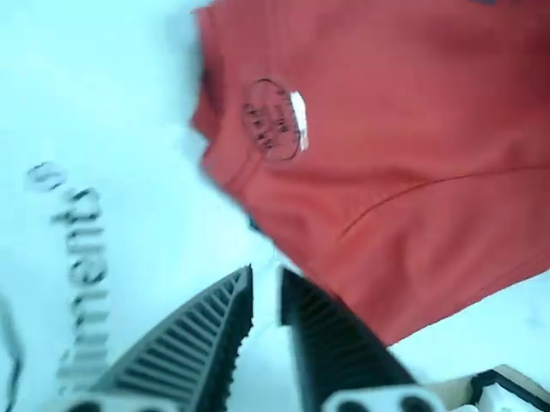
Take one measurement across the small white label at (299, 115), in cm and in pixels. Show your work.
Real size: about 2.8 cm
Edges: (295, 91), (306, 147)
Size in the image = sqrt((306 - 295)^2 + (147 - 91)^2) = 57 px
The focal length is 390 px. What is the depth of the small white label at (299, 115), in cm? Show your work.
Distance from the camera = focal length * real size / size in the image = 390 * 2.8 / 57 = 19.2 cm
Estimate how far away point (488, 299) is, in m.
0.23
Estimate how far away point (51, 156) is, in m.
0.17
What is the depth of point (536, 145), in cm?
19.5
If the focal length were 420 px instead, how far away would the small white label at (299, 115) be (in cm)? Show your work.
Distance from the camera = focal length * real size / size in the image = 420 * 2.8 / 57 = 20.6 cm
